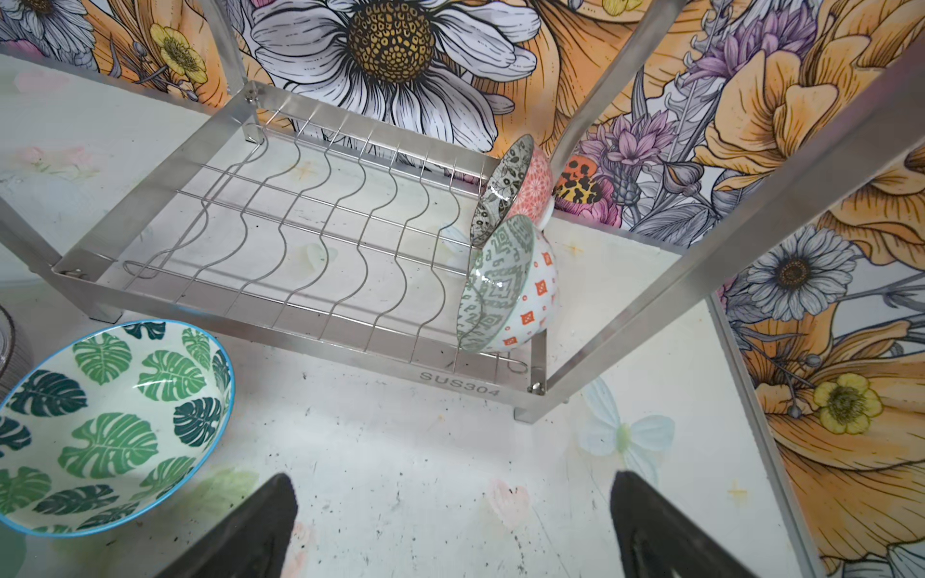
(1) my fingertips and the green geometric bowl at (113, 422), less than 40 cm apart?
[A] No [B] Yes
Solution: [B]
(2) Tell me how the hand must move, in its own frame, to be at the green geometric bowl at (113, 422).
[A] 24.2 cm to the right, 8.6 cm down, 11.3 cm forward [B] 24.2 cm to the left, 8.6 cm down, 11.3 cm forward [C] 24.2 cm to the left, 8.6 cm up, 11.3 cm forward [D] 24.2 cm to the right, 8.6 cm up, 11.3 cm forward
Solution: [B]
